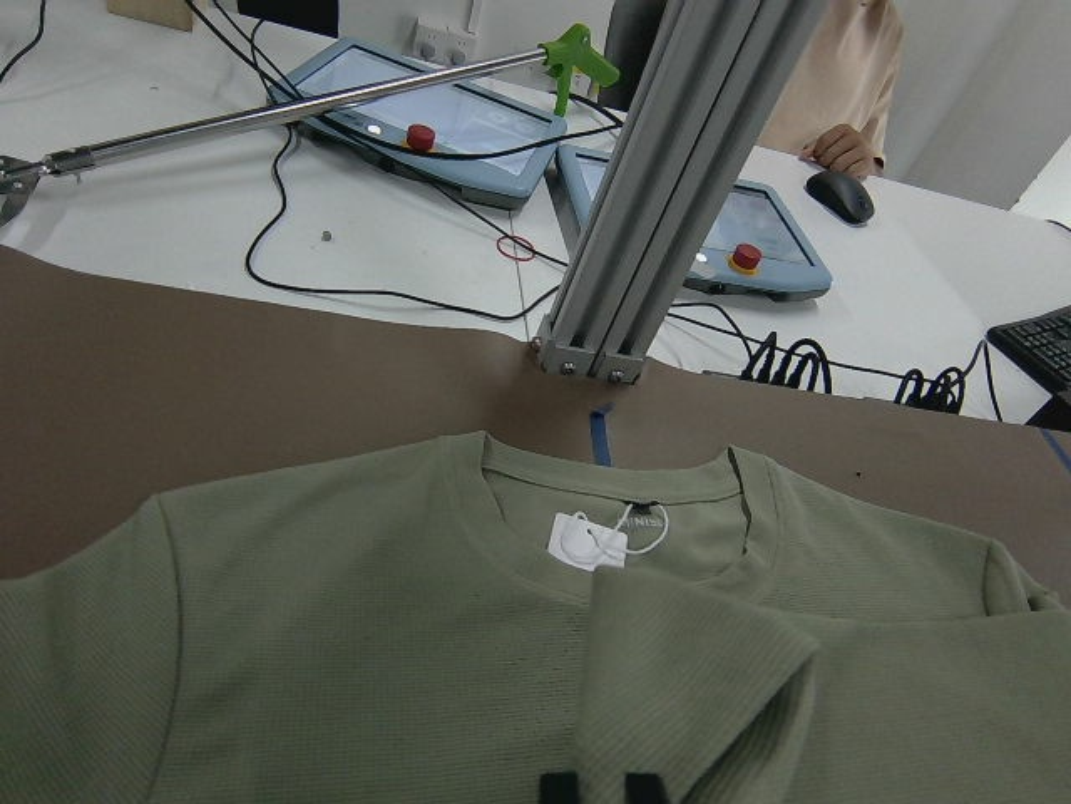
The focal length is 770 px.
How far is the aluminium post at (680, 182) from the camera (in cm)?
41.7
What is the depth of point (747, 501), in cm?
47.4
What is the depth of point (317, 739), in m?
0.313
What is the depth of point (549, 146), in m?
0.944
